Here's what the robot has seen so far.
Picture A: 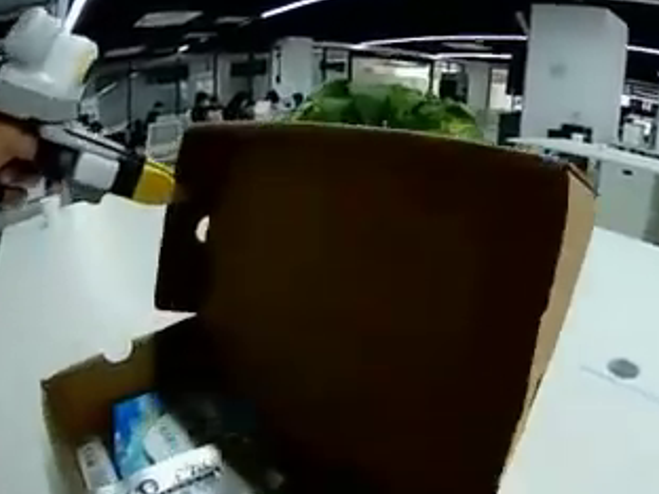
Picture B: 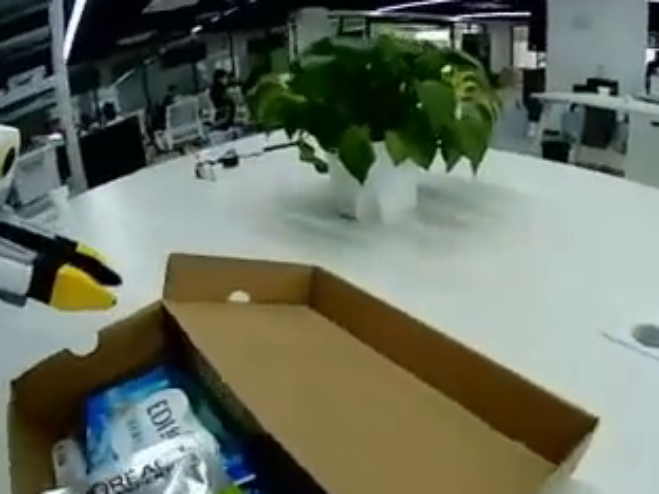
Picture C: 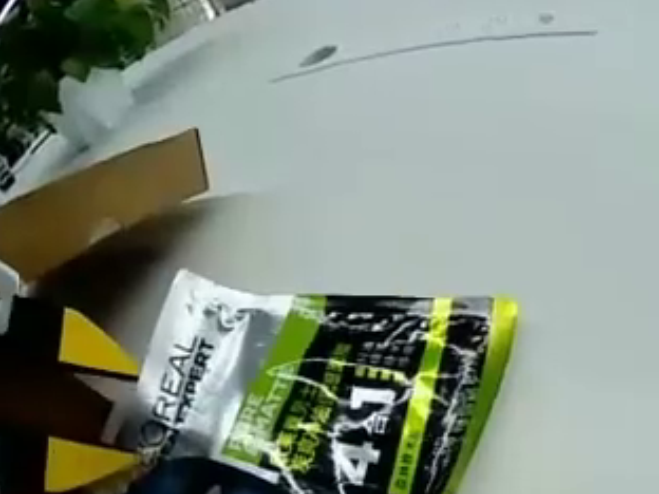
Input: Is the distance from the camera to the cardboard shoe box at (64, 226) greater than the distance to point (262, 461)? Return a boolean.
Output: True
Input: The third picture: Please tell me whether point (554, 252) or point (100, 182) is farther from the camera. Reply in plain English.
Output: Point (100, 182) lies farther out.
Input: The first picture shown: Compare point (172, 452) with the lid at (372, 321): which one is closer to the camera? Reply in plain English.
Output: The lid at (372, 321) is nearer the lens.
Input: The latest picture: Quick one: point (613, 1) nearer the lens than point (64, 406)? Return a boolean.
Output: False
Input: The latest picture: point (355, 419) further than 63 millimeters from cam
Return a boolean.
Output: True
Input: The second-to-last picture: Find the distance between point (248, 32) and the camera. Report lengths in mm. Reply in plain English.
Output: About 6336 millimeters.
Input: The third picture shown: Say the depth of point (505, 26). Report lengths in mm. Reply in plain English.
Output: Maybe 317 millimeters.
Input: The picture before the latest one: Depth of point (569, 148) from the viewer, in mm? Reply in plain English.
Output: Its depth is about 3638 millimeters.
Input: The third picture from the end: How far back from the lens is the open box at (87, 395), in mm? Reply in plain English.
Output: 316 millimeters, roughly.
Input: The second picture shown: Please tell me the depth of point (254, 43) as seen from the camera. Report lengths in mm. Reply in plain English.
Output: 6404 millimeters from the camera.
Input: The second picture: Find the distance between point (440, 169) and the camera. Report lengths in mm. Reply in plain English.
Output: Close to 943 millimeters.
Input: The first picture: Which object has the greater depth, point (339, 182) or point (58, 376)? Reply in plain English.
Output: Point (58, 376) is the more distant one.
